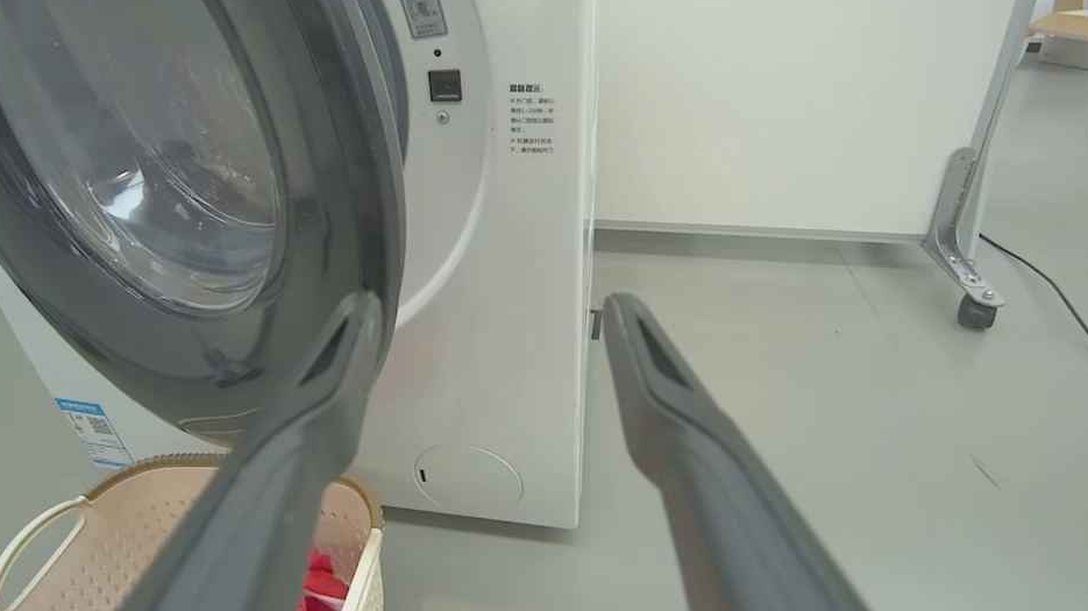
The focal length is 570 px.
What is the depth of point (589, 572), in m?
0.526
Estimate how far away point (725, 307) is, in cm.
88.3
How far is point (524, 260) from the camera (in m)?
0.396
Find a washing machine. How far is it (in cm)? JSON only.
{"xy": [240, 38], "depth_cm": 24.3}
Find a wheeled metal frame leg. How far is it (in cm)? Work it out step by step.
Position in the image: (943, 239)
Edges: (946, 170), (971, 328)
Size in the image = √((971 - 946)² + (328 - 170)²) = 160 px
Actual size ≈ 23.5 cm
Depth = focal length · actual size / size in the image = 570 · 23.5 / 160 = 83.7 cm
